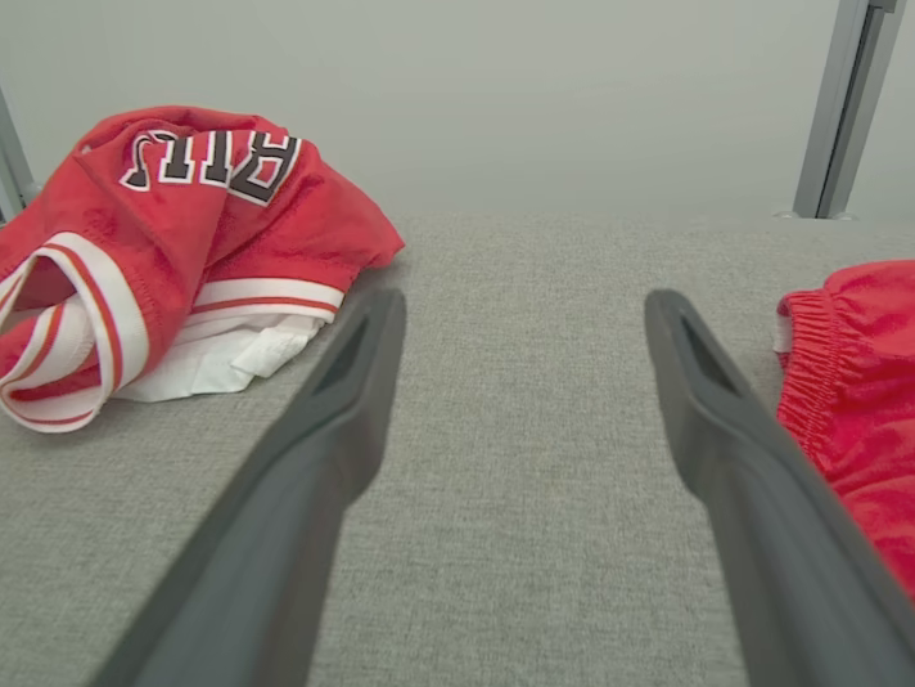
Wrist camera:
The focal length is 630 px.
Width-wise, the garment @ (165, 274) comes in at 16.4 cm.
